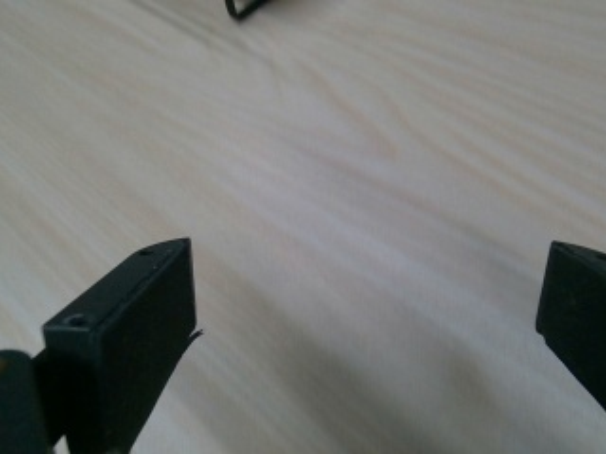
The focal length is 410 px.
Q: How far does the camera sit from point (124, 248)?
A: 0.154 meters
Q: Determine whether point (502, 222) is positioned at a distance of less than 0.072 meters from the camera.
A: nope
